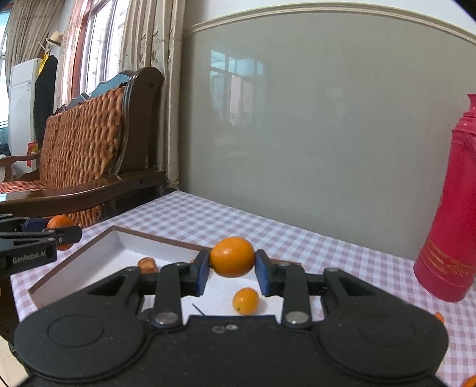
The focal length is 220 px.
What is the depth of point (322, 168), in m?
0.47
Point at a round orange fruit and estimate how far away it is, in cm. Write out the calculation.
Position in the image: (232, 258)
Edge pixels: (226, 238), (238, 276)
Apparent span = sqrt((238 - 226)^2 + (276 - 238)^2) = 40 px
Actual span ≈ 2.5 cm
Distance from the camera = focal length * actual span / apparent span = 220 * 2.5 / 40 = 13.8 cm
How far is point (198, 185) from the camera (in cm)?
70.8
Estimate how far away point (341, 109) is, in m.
0.41
